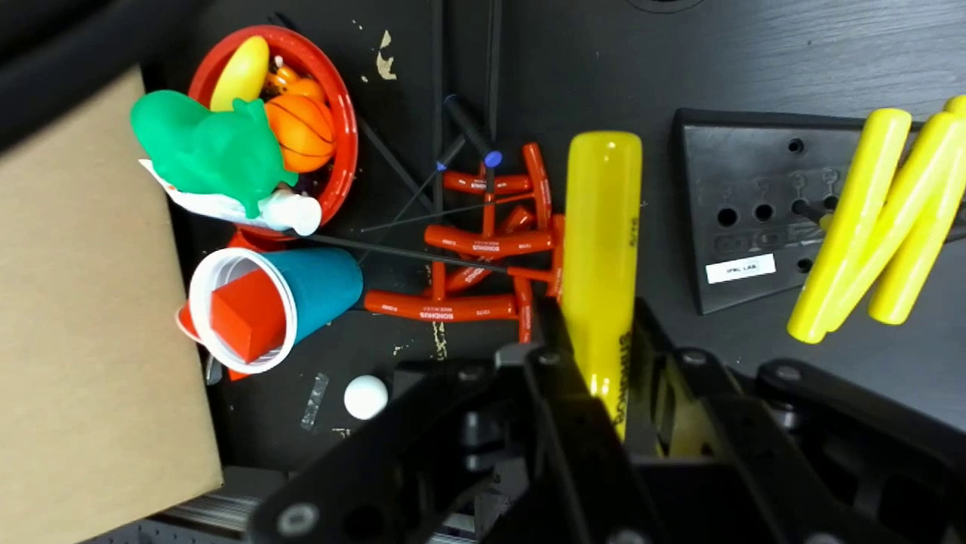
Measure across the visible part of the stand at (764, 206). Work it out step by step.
Actual span ≈ 11.9 cm
Edge pixels: (760, 297), (769, 114)
Span in pixels = √((769 − 760)² + (297 − 114)²) = 183 px
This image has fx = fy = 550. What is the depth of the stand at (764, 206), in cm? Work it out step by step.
Distance from the camera = focal length × actual span / span in pixels = 550 × 11.9 / 183 = 35.8 cm
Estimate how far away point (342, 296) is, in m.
0.487
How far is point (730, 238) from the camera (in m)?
0.360
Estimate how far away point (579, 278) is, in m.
0.148
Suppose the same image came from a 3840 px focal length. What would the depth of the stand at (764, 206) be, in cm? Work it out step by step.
Distance from the camera = focal length × actual span / span in pixels = 3840 × 11.9 / 183 = 249.7 cm
